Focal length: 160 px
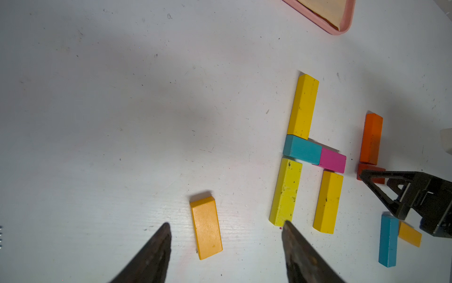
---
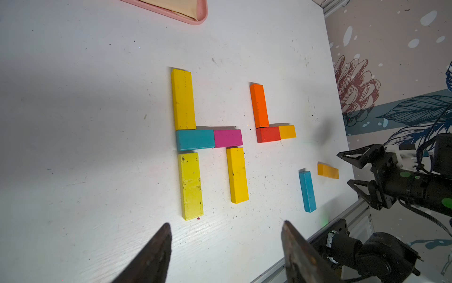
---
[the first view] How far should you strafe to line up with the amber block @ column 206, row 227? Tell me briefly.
It's 22 millimeters to the left.
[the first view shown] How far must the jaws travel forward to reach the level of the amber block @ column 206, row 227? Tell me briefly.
58 millimeters forward.
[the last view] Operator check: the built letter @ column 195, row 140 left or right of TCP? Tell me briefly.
Hmm, left.
